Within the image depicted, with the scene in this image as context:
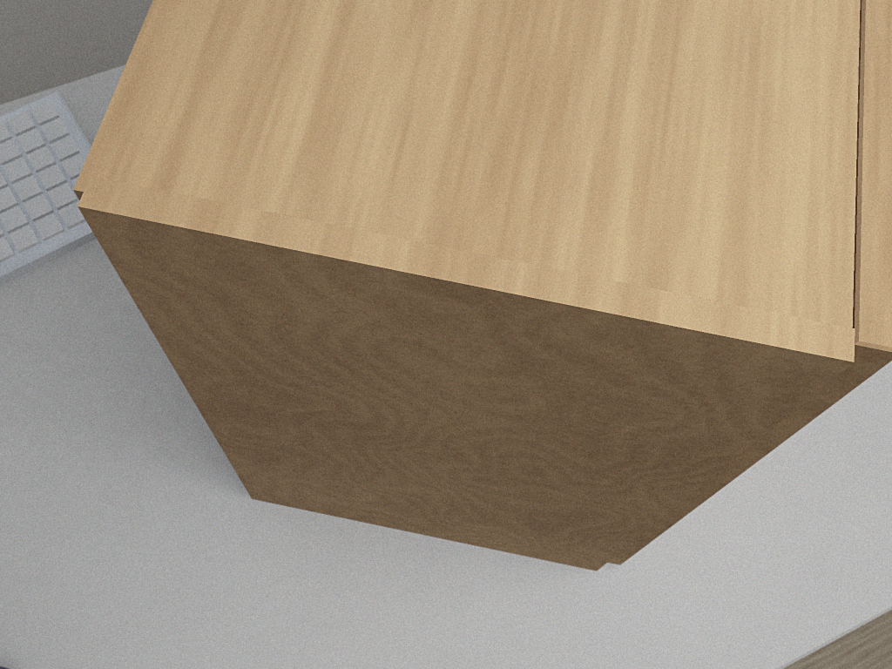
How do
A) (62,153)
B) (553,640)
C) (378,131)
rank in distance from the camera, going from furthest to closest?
1. (62,153)
2. (553,640)
3. (378,131)

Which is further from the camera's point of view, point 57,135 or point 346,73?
point 57,135

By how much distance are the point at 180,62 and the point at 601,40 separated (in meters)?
0.140

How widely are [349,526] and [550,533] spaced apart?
0.482ft

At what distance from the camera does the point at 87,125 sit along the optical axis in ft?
2.423

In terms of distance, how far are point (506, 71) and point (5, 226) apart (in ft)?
1.651

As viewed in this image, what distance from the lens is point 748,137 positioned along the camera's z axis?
305mm

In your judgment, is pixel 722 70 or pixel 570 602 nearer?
pixel 722 70

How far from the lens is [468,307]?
11.51 inches

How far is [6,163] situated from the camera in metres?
0.704

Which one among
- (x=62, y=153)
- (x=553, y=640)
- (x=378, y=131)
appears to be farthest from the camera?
(x=62, y=153)

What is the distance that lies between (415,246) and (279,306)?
0.064 m

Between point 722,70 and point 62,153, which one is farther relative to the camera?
point 62,153

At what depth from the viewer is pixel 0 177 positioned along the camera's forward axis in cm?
69.7

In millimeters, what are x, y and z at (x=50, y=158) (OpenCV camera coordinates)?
(-298, -132, 705)

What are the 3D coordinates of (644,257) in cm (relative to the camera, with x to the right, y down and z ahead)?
(6.0, -2.4, 28.5)

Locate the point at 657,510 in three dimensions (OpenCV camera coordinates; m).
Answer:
(0.104, 0.087, 0.460)

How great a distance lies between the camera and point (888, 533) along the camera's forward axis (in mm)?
642

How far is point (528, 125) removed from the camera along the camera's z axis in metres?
0.302

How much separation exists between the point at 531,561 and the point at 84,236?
398 millimetres

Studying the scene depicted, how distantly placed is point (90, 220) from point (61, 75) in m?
0.679

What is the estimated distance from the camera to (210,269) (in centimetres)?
30.4

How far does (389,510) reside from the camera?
578 millimetres
